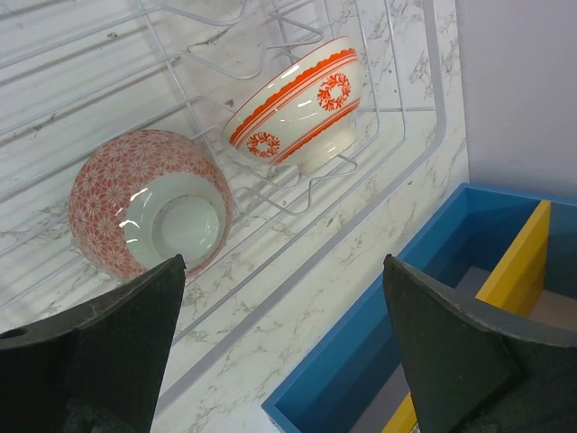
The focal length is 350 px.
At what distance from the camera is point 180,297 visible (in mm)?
146

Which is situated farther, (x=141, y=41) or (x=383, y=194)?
(x=383, y=194)

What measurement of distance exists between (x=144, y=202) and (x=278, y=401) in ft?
1.079

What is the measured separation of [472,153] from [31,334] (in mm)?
691

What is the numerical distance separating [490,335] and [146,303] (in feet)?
0.309

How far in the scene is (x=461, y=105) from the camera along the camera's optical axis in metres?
0.577

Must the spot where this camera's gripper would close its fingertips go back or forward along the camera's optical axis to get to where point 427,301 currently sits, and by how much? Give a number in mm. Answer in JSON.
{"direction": "back", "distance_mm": 48}

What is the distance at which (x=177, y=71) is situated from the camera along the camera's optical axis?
0.900 ft

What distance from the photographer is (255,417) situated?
42.8 centimetres

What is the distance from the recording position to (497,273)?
1.546ft

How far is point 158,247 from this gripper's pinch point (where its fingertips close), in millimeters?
102

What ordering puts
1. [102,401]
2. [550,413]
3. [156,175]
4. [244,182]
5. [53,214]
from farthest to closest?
[244,182] → [53,214] → [156,175] → [102,401] → [550,413]

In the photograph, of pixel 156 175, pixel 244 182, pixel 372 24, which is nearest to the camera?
pixel 156 175

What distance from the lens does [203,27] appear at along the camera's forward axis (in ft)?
0.917

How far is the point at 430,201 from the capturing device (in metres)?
0.585

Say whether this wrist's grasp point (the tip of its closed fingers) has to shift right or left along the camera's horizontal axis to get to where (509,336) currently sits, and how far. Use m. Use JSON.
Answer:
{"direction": "right", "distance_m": 0.045}

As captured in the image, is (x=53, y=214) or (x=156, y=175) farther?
(x=53, y=214)

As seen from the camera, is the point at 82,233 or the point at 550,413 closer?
the point at 550,413

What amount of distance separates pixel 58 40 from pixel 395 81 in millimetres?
372

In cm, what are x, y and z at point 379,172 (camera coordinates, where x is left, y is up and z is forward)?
(-12.4, 6.0, 47.5)

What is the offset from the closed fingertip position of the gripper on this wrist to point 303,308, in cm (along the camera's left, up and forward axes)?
(-2.2, -9.2, 28.9)

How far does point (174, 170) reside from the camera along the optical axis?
222 millimetres

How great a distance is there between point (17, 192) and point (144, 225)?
9.4 centimetres

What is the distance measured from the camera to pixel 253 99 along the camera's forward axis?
0.208 m

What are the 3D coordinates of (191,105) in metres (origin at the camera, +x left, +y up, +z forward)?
(0.078, 0.092, 0.288)

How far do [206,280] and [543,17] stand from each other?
520 mm

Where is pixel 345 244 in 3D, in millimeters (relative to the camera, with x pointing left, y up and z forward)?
(-77, -35, 463)
